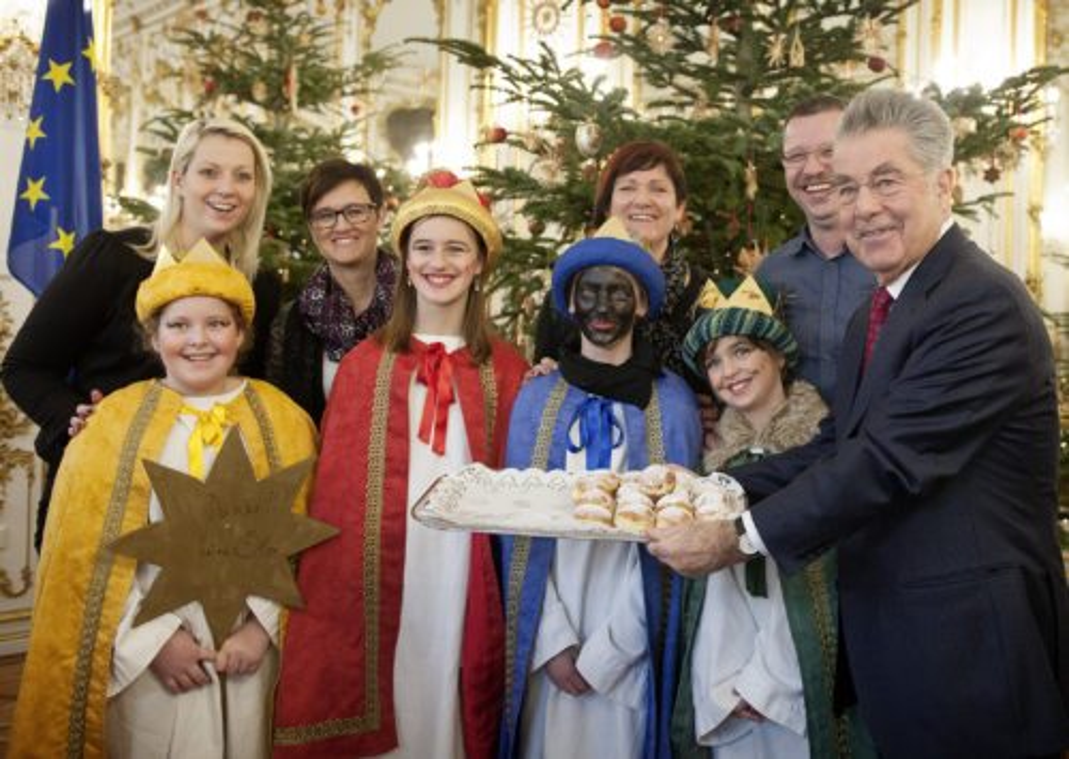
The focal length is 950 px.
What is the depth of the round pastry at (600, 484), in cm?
222.7
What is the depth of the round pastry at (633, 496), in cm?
217.6
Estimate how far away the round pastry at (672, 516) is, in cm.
211.1
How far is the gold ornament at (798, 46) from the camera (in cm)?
380.5
